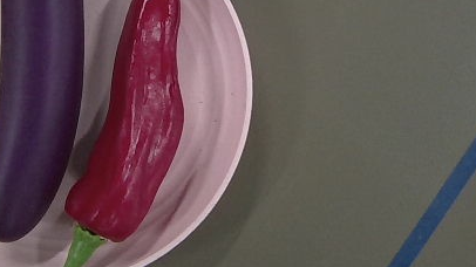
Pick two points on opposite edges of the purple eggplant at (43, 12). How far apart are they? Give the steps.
True size: about 3.8 cm
Edges: (2, 11), (83, 13)
Apparent size = sqrt((83 - 2)^2 + (13 - 11)^2) = 81 px
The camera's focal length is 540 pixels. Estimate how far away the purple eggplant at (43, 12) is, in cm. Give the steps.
Depth = focal length * true size / apparent size = 540 * 3.8 / 81 = 25.3 cm
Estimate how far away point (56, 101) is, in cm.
26.4
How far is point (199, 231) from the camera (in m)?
0.302
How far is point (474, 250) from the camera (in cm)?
30.6
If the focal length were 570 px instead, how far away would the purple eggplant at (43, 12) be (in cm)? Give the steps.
Depth = focal length * true size / apparent size = 570 * 3.8 / 81 = 26.7 cm
